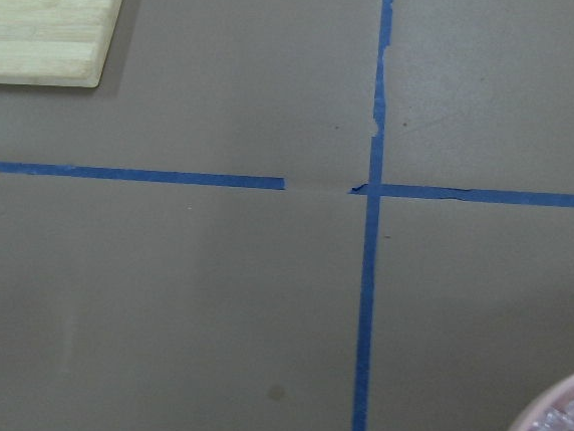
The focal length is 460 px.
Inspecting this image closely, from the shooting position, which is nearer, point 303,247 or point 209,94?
point 303,247

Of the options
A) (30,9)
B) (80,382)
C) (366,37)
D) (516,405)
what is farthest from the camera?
(30,9)

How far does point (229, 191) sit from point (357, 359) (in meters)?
0.165

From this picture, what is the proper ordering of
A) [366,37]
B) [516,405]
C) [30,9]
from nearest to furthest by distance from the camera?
[516,405] → [366,37] → [30,9]

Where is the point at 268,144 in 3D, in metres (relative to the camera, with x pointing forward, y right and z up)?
(0.389, -0.015, 0.060)

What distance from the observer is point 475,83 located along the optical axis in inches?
14.85

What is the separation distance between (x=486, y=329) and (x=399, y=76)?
212mm

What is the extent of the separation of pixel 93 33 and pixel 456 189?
346mm

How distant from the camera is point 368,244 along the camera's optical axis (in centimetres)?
35.1

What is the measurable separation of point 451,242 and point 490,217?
0.035 m

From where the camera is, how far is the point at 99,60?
426mm

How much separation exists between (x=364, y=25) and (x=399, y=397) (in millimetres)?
307

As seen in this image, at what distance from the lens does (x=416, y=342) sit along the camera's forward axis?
325 millimetres

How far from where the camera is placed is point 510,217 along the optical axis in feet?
1.120

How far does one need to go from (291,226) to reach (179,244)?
91mm

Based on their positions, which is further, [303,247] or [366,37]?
[366,37]

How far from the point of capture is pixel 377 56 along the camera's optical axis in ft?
1.307

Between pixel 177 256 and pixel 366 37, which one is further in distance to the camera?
pixel 366 37

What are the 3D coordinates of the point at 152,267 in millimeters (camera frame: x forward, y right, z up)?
(371, -107, -41)

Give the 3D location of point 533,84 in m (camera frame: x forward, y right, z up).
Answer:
(0.370, 0.199, 0.105)

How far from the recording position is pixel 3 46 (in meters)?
0.439

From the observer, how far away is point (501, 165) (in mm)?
354

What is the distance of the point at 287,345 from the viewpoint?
339mm
